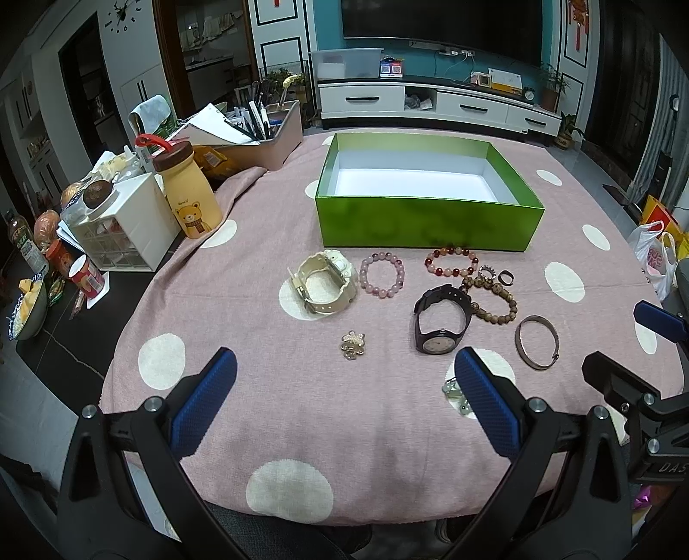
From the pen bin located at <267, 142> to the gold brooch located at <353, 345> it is 39.2 centimetres.
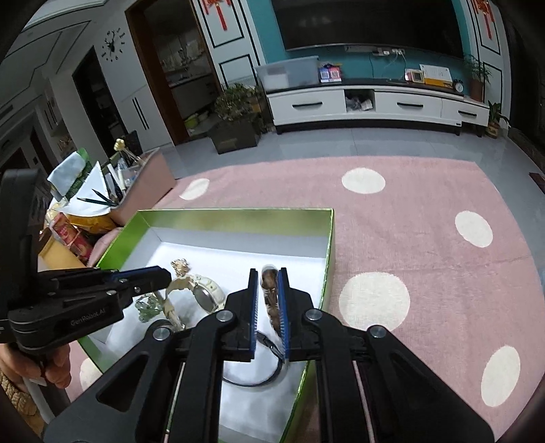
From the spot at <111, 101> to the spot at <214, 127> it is 211.2 centimetres.
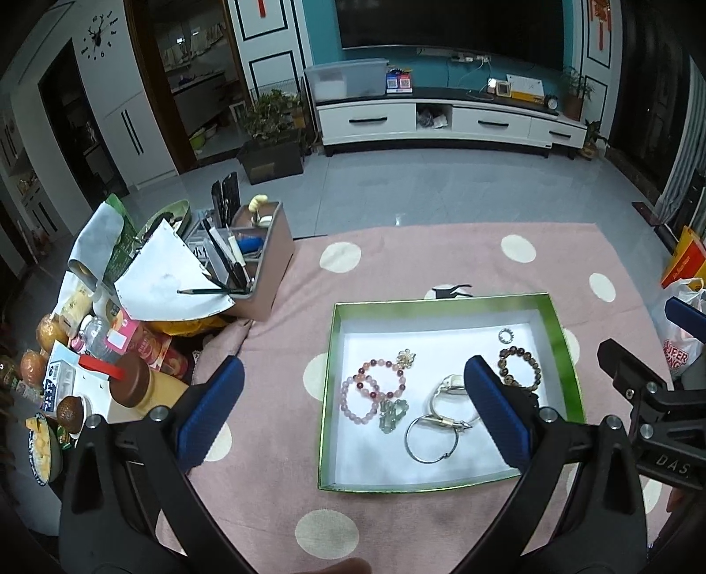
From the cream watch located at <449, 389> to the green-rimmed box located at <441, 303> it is 9.9 centimetres.
